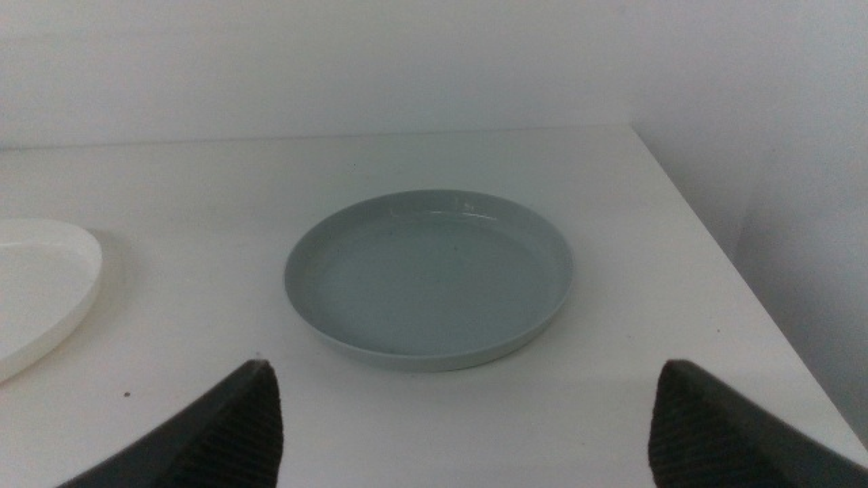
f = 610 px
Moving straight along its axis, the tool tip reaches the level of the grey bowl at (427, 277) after 27.2 cm.
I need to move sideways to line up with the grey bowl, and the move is 1.2 cm to the left.
